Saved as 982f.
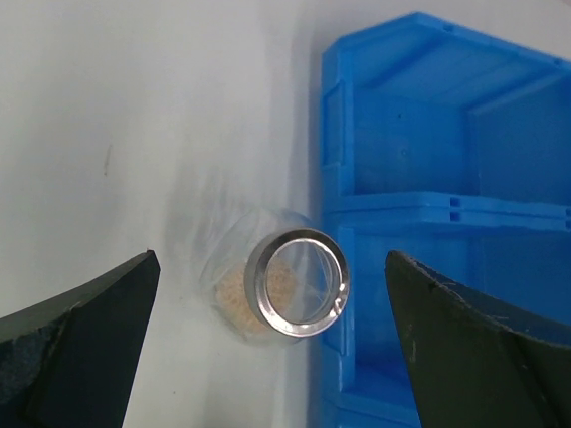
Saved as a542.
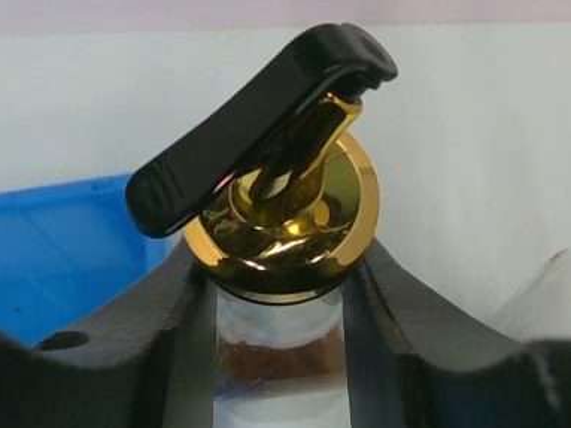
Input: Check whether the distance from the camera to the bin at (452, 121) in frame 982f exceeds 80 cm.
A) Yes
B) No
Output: B)
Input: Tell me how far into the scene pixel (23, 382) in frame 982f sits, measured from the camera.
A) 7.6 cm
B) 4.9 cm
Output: A)
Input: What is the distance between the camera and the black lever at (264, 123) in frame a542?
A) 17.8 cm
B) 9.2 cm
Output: B)
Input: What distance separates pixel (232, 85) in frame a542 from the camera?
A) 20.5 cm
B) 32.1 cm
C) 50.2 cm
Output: C)
